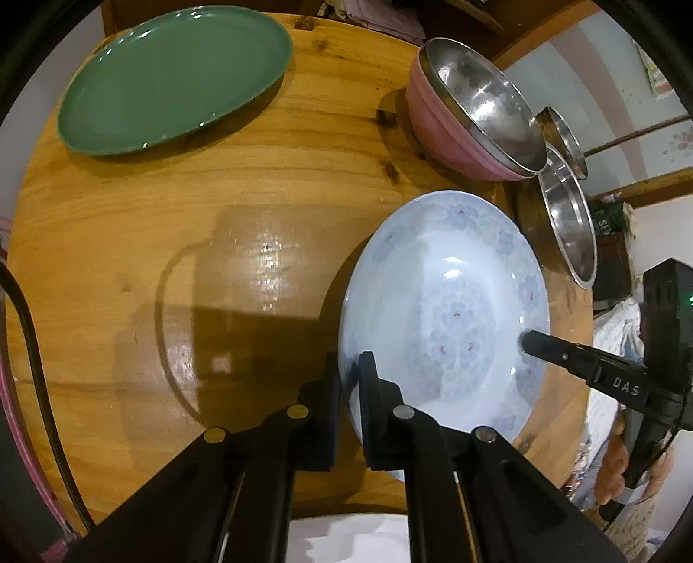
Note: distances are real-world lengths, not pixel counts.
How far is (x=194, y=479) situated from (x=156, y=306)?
0.091m

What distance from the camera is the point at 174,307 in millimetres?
111

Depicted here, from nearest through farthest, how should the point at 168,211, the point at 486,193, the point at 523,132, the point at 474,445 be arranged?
the point at 474,445
the point at 168,211
the point at 523,132
the point at 486,193

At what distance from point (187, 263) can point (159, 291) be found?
20mm

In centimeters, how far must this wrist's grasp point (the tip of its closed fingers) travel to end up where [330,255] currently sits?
5.7

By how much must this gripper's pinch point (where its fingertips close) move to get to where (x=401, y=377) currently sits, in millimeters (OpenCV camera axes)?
(32, 13, 13)

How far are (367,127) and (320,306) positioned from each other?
0.127 meters

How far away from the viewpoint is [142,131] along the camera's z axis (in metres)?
0.099

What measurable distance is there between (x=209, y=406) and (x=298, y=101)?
0.625 ft

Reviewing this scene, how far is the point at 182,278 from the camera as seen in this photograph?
0.374ft

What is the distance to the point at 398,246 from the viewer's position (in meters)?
0.140

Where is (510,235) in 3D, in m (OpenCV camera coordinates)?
(0.119, -0.042, 0.162)

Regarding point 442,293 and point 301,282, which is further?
point 442,293

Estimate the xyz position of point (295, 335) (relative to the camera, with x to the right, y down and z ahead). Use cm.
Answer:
(-2.5, 2.1, 13.2)

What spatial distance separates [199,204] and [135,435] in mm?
130

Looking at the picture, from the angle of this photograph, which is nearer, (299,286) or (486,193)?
(299,286)

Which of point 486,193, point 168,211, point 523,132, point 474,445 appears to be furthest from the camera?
point 486,193

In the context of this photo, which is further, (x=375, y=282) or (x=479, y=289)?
(x=479, y=289)

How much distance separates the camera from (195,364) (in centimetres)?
11.3

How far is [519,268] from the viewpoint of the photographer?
0.171 meters

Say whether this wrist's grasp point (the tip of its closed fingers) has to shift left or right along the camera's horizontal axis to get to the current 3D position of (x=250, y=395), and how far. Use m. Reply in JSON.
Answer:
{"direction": "left", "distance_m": 0.047}

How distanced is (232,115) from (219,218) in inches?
2.83

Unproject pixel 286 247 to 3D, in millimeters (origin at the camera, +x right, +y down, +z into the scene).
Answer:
(-30, -24, 134)

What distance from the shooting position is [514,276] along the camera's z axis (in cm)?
17.5

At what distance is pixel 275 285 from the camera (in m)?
0.130

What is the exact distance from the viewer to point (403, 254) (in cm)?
14.5

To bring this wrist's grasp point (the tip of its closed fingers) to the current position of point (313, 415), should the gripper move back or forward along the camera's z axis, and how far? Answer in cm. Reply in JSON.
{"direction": "back", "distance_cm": 5.3}
